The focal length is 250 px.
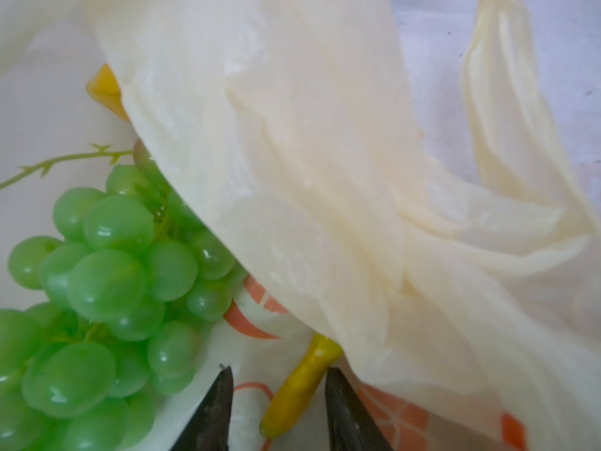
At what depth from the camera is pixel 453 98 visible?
0.131 meters

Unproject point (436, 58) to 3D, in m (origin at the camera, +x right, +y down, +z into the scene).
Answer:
(0.068, -0.079, 0.140)

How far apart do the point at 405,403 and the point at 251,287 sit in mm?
76

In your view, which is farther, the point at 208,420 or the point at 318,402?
the point at 318,402

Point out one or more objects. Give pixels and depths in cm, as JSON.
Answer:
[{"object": "yellow banana", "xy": [297, 387], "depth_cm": 9.6}]

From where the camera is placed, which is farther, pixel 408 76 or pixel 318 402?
pixel 408 76

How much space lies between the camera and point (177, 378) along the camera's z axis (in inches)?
3.95

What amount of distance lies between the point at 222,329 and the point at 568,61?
0.197m

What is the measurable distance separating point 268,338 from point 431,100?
131 millimetres

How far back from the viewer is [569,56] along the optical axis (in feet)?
0.431

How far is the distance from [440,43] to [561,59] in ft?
0.167

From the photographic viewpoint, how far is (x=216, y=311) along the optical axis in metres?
0.108

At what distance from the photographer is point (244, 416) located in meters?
0.101

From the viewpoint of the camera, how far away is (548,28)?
0.451ft

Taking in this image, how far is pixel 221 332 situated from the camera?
4.54 inches

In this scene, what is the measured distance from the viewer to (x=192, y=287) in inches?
4.09

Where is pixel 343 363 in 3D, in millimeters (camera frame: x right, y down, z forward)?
(16, 52, 100)
